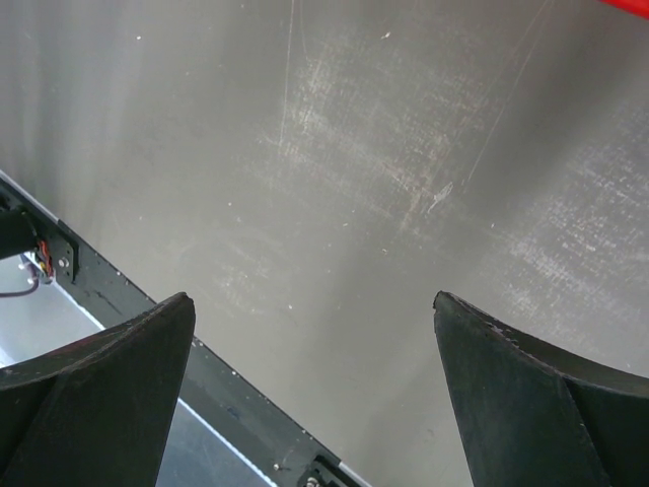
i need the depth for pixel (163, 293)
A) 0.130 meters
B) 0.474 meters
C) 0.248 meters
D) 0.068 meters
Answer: B
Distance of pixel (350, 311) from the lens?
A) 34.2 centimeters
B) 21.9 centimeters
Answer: A
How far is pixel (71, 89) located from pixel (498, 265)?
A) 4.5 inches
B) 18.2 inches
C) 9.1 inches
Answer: B
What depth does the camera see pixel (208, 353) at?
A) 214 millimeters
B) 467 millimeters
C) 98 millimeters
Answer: B
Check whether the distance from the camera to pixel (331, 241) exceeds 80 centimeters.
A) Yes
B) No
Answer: B
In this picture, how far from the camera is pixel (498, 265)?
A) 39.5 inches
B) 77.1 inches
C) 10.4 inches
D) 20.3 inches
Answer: C
